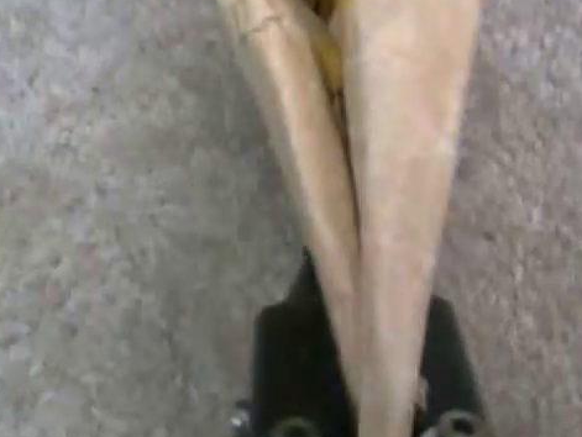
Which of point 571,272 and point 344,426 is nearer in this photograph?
point 344,426

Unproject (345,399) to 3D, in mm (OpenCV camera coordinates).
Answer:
(9, 23, 103)

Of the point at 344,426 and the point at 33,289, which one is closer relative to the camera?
the point at 344,426

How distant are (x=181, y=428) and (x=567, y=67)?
116 millimetres

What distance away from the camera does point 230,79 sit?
15.4 centimetres

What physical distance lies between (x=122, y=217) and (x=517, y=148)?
96mm

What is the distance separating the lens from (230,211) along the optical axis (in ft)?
0.466

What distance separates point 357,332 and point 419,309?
0.037 feet

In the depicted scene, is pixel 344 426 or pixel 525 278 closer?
pixel 344 426

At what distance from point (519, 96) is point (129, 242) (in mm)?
99

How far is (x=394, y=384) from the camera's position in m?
0.098

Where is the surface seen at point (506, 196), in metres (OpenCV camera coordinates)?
(0.051, -0.004, 0.145)

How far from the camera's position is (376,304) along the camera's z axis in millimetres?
101

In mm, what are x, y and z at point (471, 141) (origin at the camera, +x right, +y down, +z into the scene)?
(44, -14, 150)

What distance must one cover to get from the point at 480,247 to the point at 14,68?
12.2 cm

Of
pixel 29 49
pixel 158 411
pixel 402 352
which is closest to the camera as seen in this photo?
pixel 402 352

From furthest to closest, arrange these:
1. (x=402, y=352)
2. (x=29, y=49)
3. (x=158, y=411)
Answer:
(x=29, y=49) → (x=158, y=411) → (x=402, y=352)

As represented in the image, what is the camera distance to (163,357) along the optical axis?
0.131 meters

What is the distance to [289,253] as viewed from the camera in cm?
13.9

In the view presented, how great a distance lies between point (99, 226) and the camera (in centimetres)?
14.2

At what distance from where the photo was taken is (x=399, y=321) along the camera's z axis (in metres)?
0.100

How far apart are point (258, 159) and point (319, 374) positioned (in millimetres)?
54

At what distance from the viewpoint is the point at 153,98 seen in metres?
0.153
